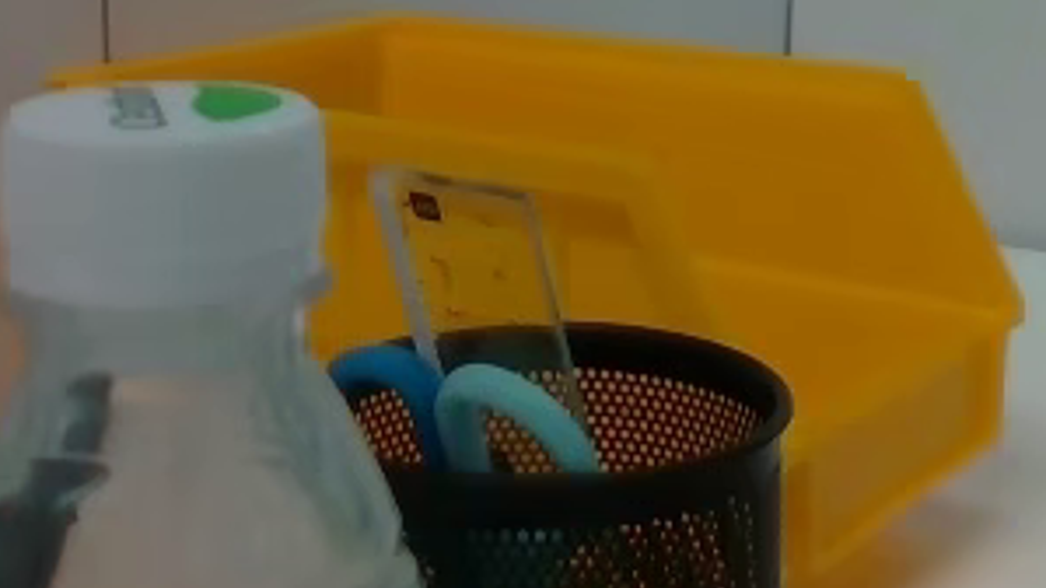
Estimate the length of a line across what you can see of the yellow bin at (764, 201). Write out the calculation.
True span ≈ 23.0 cm
Opposite edges: (280, 38), (997, 418)
Span in pixels = √((997 - 280)² + (418 - 38)²) = 811 px
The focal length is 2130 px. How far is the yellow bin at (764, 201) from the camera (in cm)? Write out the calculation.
Distance from the camera = focal length × true span / span in pixels = 2130 × 23.0 / 811 = 60.4 cm
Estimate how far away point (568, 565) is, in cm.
32.3
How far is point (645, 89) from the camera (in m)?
0.609
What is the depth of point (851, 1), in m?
0.913
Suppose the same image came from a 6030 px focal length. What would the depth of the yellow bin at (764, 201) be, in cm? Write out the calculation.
Distance from the camera = focal length × true span / span in pixels = 6030 × 23.0 / 811 = 171.0 cm
